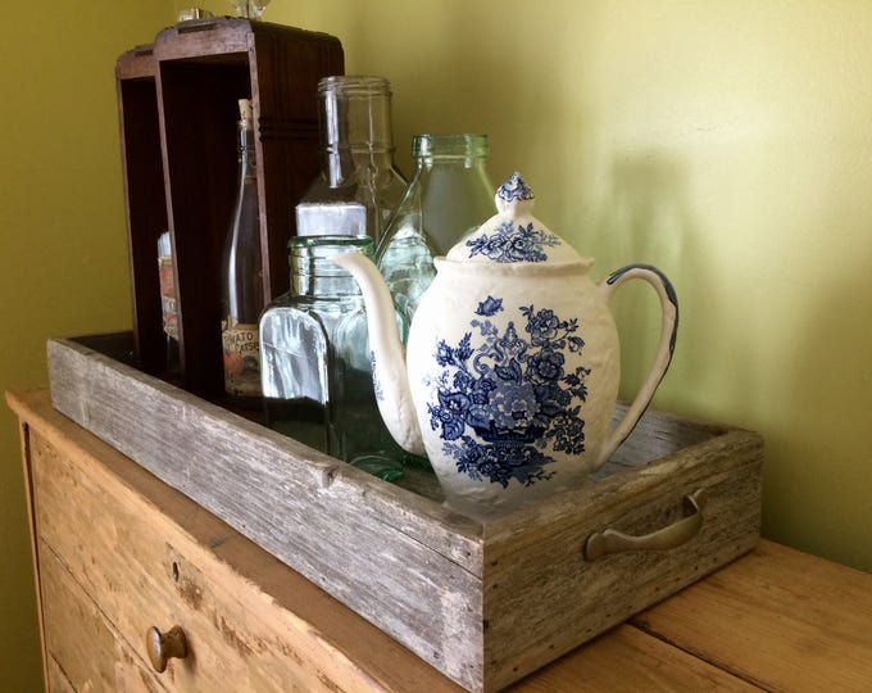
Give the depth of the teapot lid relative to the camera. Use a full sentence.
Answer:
The distance from the camera to the teapot lid is 870 millimetres.
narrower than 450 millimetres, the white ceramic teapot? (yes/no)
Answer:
yes
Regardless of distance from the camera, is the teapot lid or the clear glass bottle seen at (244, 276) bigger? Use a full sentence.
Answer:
When sizing up the teapot lid and the clear glass bottle seen at (244, 276), the larger one is the clear glass bottle.
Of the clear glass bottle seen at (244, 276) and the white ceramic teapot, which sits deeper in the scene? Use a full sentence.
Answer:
Between the white ceramic teapot and the clear glass bottle seen at (244, 276), the one that lies farther from the camera is the clear glass bottle.
